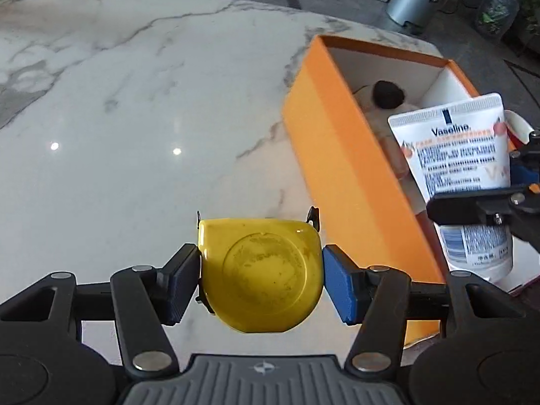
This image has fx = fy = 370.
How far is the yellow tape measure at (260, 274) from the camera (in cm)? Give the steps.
Physical size ≈ 4.5 cm
Edges: (260, 218), (260, 333)
Size in the image = 333 - 218 = 115 px
Distance = focal length · physical size / size in the image = 370 · 4.5 / 115 = 14.5 cm
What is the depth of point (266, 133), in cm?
41.9
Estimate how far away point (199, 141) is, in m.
0.385
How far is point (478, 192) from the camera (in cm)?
15.8
